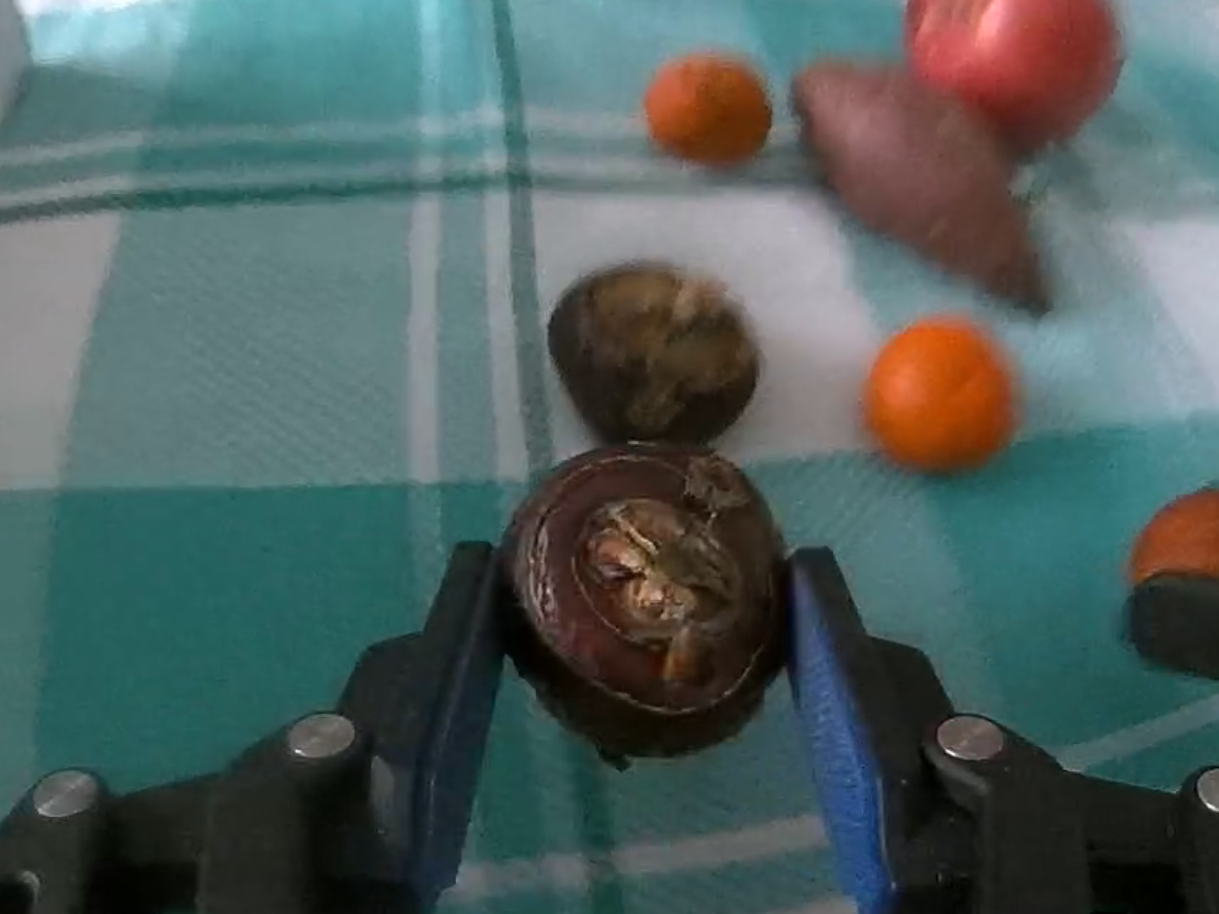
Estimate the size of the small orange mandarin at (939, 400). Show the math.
Actual size ≈ 3.2 cm
Edges: (939, 316), (939, 474)
Size in pixels = 474 − 316 = 158 px
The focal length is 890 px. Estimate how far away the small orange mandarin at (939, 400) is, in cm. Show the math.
Distance = focal length × actual size / size in pixels = 890 × 3.2 / 158 = 18.0 cm
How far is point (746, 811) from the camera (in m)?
0.14
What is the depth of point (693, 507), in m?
0.12
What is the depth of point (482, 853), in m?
0.12
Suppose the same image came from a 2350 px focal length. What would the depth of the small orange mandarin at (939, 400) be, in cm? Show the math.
Distance = focal length × actual size / size in pixels = 2350 × 3.2 / 158 = 47.6 cm
